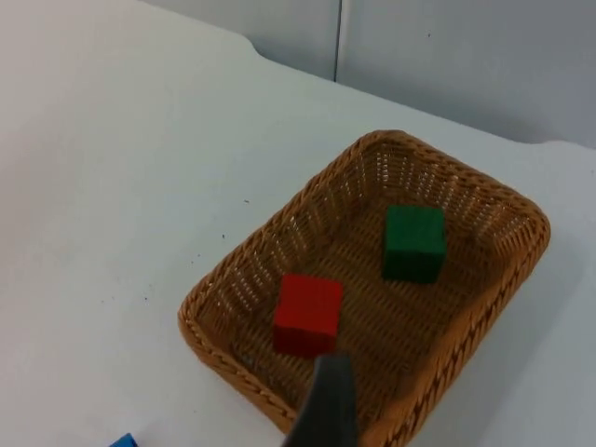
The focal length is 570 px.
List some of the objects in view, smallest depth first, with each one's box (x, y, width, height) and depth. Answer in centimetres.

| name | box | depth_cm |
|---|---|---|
| red cube | [273, 274, 70, 85] | 43.9 |
| green cube | [383, 206, 63, 78] | 47.5 |
| brown wicker basket | [179, 131, 370, 316] | 48.0 |

